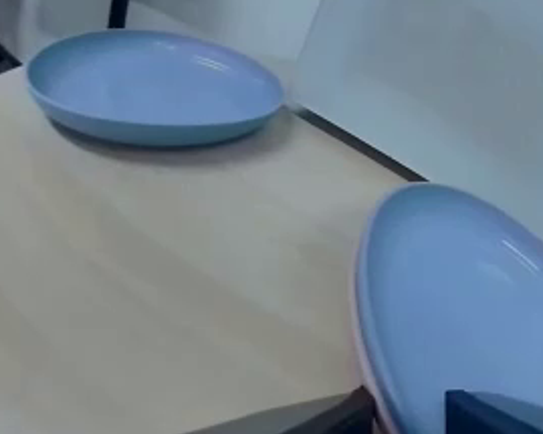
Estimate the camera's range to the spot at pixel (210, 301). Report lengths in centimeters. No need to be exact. 18 cm
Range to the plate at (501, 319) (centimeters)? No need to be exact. 14 cm
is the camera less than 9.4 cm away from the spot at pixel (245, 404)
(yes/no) No
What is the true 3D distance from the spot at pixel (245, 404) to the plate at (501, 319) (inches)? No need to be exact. 6 in
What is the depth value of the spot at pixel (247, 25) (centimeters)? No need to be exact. 81 cm
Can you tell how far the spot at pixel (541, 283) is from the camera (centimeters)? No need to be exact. 15 cm
